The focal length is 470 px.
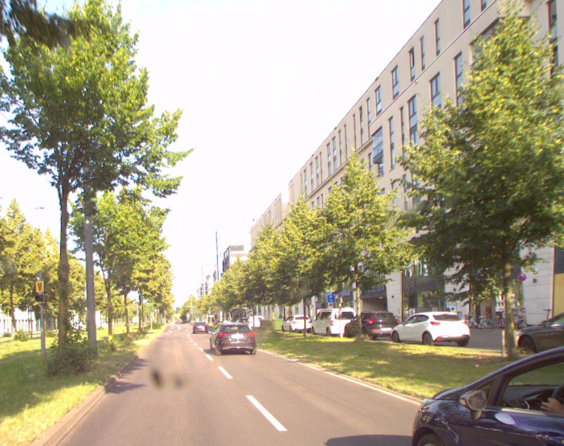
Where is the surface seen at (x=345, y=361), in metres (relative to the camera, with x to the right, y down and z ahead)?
(2.04, 4.58, 16.23)

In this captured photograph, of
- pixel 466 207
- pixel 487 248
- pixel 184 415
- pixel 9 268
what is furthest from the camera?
pixel 9 268

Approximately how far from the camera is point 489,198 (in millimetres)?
14414

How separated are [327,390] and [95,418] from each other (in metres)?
5.19

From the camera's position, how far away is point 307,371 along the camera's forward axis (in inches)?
559

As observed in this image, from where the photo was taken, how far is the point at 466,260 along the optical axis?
1485 centimetres

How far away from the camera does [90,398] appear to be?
25.9 feet

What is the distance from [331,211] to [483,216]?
10023mm

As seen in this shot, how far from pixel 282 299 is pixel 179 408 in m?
24.9

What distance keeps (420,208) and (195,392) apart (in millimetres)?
8710

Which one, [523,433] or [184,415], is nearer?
[523,433]

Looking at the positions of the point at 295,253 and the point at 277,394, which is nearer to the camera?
the point at 277,394

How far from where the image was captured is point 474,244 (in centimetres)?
1389

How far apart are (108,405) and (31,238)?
36.2 m

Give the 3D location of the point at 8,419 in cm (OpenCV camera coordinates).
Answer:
(-394, 273, 582)

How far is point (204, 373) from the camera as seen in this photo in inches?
530

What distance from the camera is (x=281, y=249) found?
32.0 m

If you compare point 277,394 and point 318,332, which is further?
point 318,332

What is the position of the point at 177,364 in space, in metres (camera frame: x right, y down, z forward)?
(-3.73, 4.94, 16.16)

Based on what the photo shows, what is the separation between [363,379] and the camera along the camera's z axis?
1192 centimetres

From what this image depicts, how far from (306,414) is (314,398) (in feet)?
4.93

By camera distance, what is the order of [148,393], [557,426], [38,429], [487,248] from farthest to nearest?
[487,248] > [148,393] > [38,429] > [557,426]

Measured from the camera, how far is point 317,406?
27.3 ft
